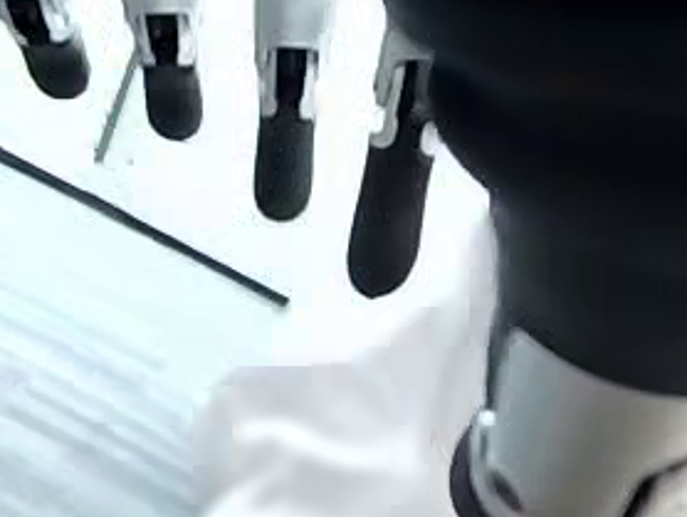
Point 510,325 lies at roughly 3 in from the camera.
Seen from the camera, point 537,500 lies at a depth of 4 in.
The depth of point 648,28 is 2 in.
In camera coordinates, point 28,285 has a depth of 58 in.
